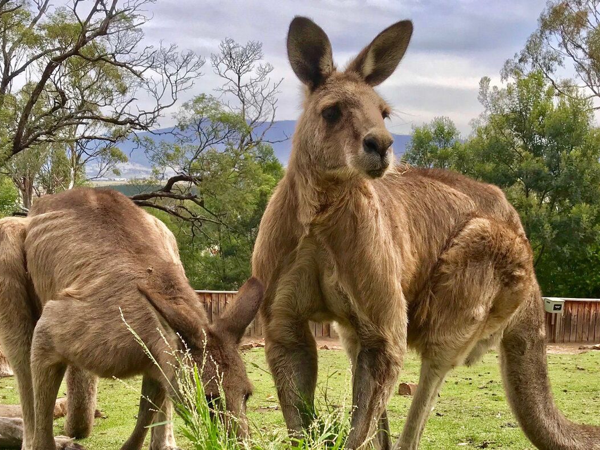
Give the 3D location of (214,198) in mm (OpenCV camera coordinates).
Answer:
(-3030, -954, 22100)

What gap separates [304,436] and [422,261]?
1.77 metres

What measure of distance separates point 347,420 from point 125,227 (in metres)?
2.99

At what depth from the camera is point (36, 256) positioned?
16.4 ft

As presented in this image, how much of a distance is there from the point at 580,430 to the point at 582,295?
1803 cm

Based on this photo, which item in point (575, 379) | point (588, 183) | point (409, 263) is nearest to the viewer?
point (409, 263)

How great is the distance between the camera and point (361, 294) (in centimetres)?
349

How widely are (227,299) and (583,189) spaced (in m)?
14.0

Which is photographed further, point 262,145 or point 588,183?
point 262,145

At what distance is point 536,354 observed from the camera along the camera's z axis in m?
4.44

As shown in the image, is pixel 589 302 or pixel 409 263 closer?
pixel 409 263

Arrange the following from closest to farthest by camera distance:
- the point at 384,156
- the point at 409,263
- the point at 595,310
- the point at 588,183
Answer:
the point at 384,156, the point at 409,263, the point at 595,310, the point at 588,183

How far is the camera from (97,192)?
18.3 feet

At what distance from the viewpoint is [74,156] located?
29818mm

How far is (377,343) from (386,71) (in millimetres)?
1742

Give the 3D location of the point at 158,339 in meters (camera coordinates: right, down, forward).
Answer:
(-0.87, 0.71, 3.85)

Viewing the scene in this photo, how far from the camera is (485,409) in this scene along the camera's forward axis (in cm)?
680

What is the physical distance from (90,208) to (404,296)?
9.29 ft

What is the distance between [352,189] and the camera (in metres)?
3.57

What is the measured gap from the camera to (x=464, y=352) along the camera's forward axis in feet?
13.9

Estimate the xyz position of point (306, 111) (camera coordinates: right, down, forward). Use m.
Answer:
(0.04, -0.69, 3.75)

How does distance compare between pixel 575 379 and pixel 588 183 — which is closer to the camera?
pixel 575 379

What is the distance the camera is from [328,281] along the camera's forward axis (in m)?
3.58
